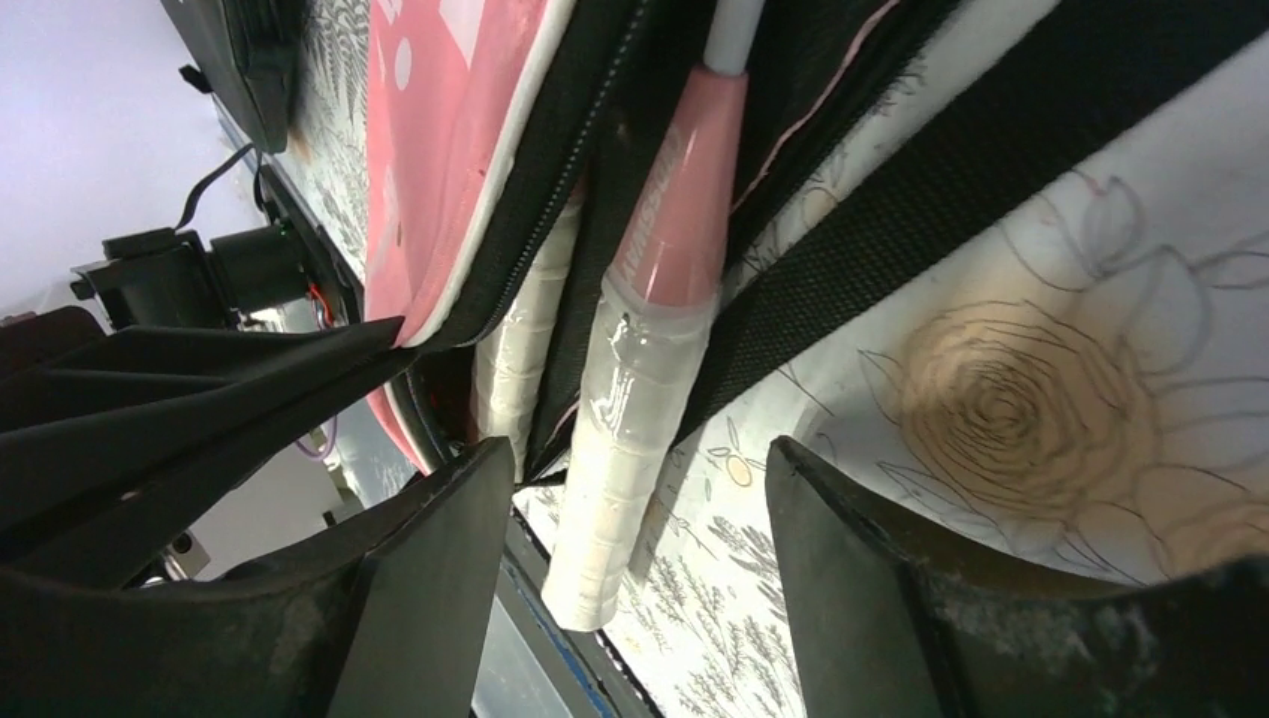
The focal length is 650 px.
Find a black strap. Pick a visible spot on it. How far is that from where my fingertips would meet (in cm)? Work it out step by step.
Where the fingertips would meet: at (637, 446), depth ≈ 14.9 cm
Black strap: at (1108, 59), depth ≈ 8.1 cm
Forward = object depth − fingertip depth = 8.1 − 14.9 = -6.8 cm
Right of the fingertips ≈ 6.0 cm
Down from the fingertips ≈ -5.7 cm
Distance = √(forward² + right² + down²) = √((-6.8)² + 6.0² + (-5.7)²) = 10.7 cm
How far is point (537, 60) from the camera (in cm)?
9.3
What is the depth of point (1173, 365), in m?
0.087
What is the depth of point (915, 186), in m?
0.107
